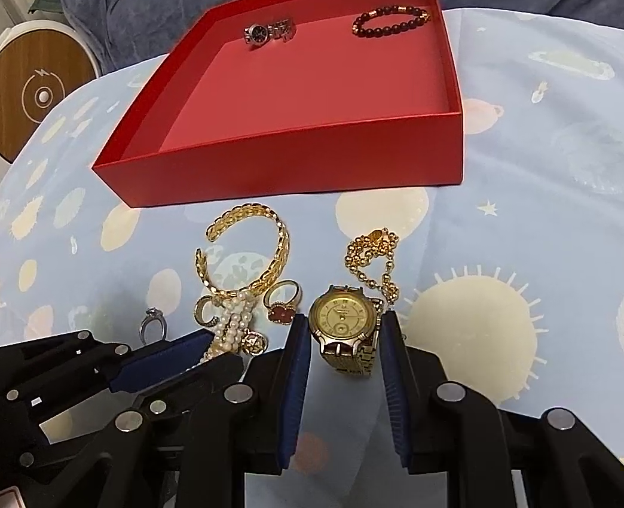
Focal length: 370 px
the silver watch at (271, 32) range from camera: 33.1 cm
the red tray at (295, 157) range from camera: 18.7 cm
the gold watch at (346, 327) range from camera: 12.2 cm
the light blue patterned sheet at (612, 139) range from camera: 16.1 cm
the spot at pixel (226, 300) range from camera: 19.7 cm
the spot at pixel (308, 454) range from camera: 14.5 cm
